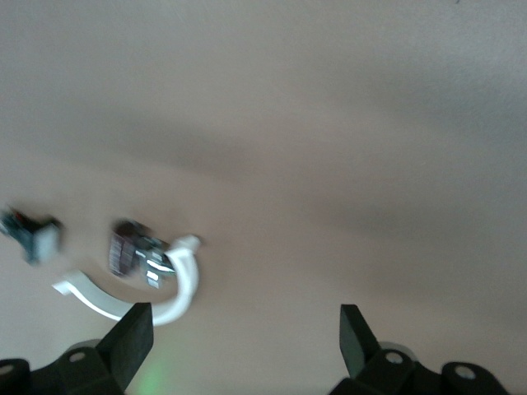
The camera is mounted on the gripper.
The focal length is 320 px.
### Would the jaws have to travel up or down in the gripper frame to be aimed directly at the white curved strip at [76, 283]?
Move down.

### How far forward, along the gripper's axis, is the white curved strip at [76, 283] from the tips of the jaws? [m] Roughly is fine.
Roughly 0.22 meters.

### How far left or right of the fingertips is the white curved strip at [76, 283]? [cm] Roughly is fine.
Probably 22 centimeters to the left.

